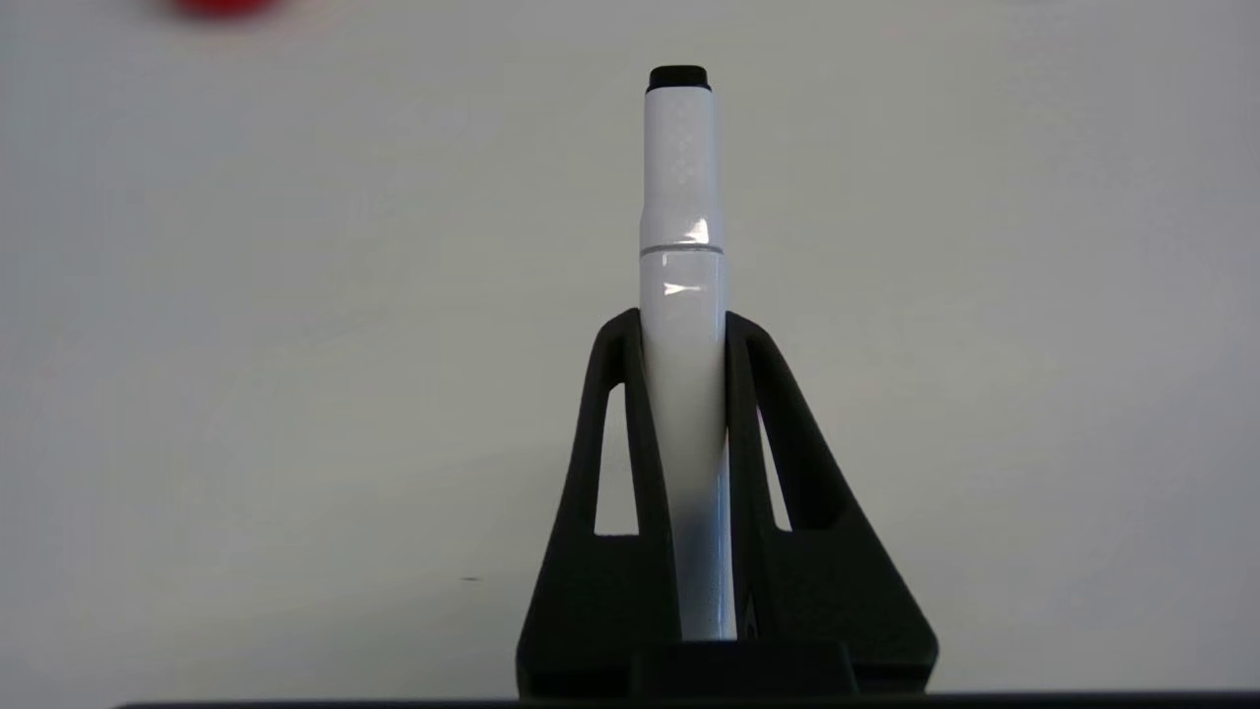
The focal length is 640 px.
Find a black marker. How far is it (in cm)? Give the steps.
Location: (683, 296)
Edge pixels: (643, 359), (724, 356)
Size in pixels = √((724 − 643)² + (359 − 356)²) = 81 px
True size ≈ 1.4 cm
Distance from the camera = focal length × true size / size in pixels = 640 × 1.4 / 81 = 11.1 cm
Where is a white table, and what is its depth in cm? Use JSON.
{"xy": [247, 394], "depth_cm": 18.4}
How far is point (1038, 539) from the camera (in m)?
0.190
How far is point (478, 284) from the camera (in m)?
0.199
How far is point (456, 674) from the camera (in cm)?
16.7
